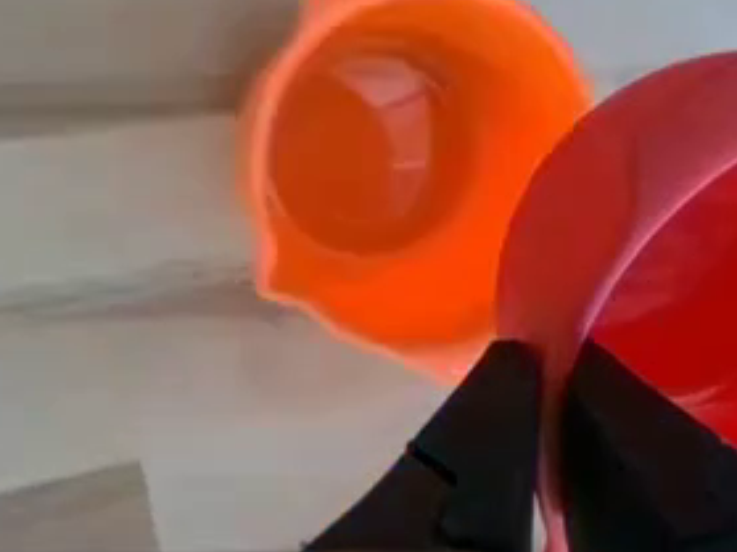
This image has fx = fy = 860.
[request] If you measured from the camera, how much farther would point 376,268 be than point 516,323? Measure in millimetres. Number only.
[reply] 121
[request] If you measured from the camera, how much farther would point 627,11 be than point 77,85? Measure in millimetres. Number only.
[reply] 41
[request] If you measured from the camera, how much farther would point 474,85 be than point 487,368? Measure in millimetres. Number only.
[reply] 124
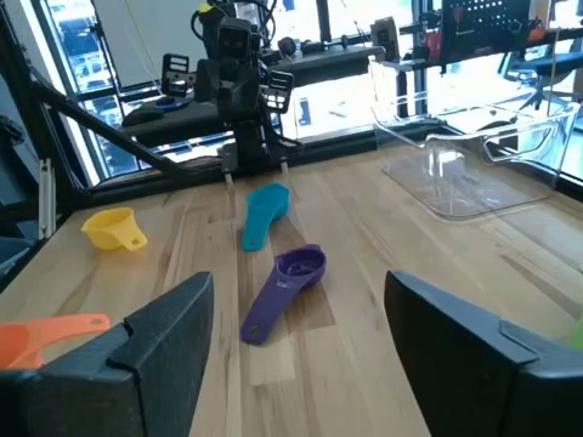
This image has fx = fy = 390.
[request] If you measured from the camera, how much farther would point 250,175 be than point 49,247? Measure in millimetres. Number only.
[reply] 160
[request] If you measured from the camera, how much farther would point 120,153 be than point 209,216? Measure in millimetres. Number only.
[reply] 261
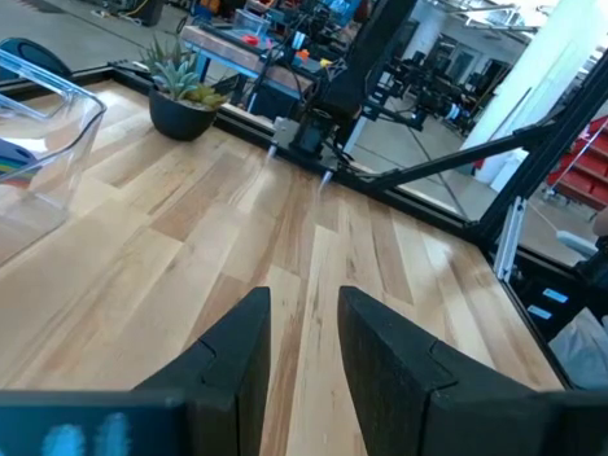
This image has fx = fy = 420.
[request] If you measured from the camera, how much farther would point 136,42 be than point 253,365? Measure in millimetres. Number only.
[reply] 4351
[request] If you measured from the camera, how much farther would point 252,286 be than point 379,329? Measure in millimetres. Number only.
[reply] 315
